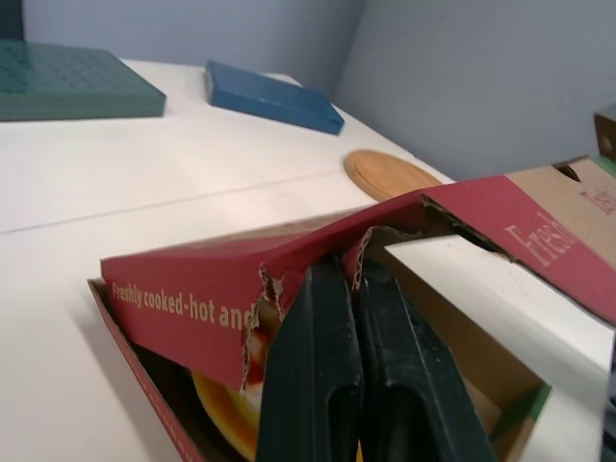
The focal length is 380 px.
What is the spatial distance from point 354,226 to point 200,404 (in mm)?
172

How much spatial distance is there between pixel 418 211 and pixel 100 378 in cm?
20.3

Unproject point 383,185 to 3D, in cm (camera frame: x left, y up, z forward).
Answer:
(-10.6, 6.7, 54.4)

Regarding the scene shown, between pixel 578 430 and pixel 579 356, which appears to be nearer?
pixel 578 430

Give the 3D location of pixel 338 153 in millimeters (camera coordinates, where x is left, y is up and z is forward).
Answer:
(-47, 127, 616)

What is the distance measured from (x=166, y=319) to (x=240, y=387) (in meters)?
0.051

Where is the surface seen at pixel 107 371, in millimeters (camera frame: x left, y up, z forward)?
(112, -77, 207)

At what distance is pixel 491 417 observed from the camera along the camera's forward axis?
27.1 centimetres

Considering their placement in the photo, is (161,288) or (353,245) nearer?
(353,245)

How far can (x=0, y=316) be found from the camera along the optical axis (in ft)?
0.694

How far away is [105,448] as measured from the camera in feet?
0.591

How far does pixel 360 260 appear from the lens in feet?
0.259

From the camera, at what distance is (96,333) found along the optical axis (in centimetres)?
22.1

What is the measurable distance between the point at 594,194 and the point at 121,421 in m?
0.237

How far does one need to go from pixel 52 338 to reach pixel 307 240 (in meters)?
0.197

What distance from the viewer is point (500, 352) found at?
0.915 feet

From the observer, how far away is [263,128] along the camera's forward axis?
58.6cm

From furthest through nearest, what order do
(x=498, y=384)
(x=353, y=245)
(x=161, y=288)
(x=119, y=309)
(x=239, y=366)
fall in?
(x=498, y=384) → (x=119, y=309) → (x=161, y=288) → (x=239, y=366) → (x=353, y=245)

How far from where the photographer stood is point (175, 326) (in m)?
0.146

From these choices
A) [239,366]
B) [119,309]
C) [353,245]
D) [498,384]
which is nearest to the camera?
[353,245]

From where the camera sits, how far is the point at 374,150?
0.656 m

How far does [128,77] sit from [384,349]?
1.784ft

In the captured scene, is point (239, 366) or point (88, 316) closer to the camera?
point (239, 366)
